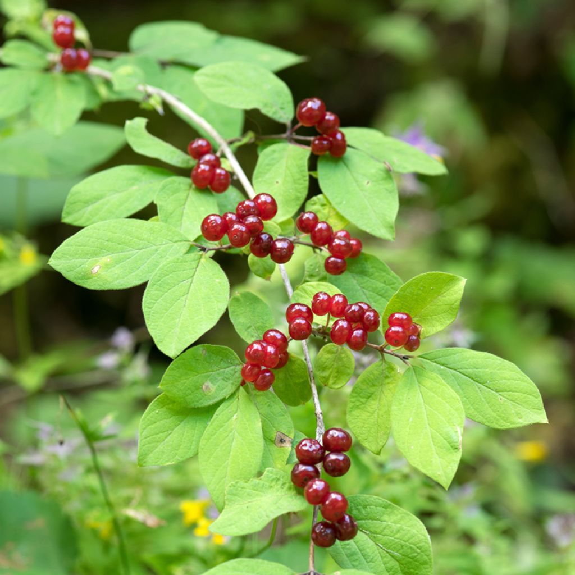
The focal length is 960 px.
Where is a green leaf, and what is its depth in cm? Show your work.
Location: (117, 253)
Edge pixels: (51, 265), (186, 240)
Size in the image = √((186 − 51)² + (265 − 240)²) = 137 px
Physical size ≈ 3.9 cm
Distance from the camera = focal length × physical size ÷ size in the image = 960 × 3.9 ÷ 137 = 27.3 cm
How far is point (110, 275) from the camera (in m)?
0.269
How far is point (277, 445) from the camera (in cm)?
26.7
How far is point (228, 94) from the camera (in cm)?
31.8
